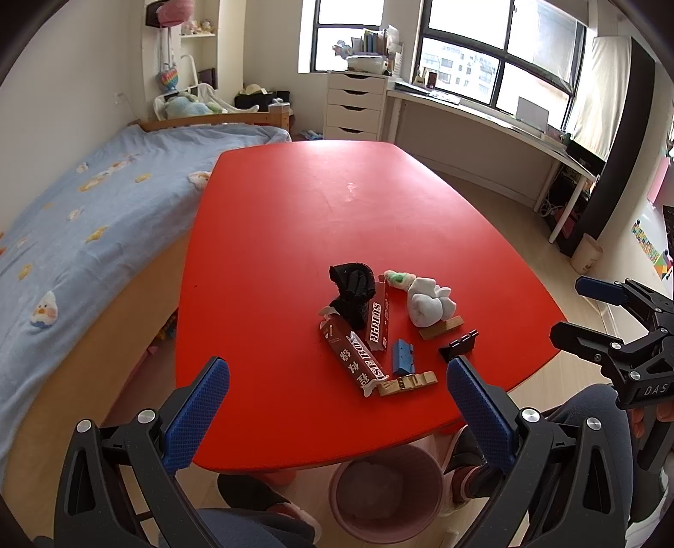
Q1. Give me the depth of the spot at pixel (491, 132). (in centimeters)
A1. 151.7 centimetres

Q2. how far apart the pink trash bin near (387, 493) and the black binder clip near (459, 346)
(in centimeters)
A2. 49.1 centimetres

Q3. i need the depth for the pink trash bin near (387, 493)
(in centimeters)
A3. 44.8 centimetres

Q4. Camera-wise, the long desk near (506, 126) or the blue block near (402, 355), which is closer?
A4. The blue block

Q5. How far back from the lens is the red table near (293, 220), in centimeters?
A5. 38.9 centimetres

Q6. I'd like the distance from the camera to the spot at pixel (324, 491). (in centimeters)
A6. 46.5 centimetres

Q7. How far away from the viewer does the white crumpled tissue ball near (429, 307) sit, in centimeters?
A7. 24.2 centimetres

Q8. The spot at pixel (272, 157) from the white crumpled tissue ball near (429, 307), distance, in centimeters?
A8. 52.6 centimetres

